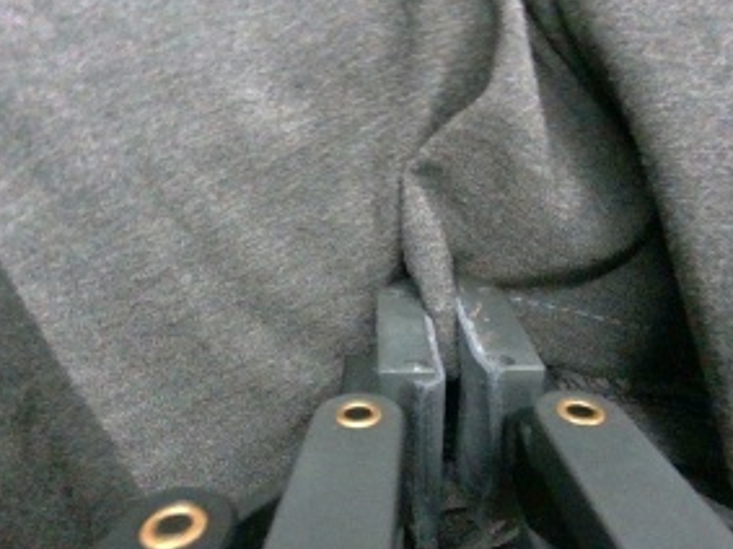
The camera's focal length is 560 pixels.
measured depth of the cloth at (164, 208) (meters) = 0.097
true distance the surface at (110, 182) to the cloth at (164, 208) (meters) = 0.010
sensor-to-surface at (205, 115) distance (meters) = 0.096
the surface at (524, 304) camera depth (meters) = 0.107
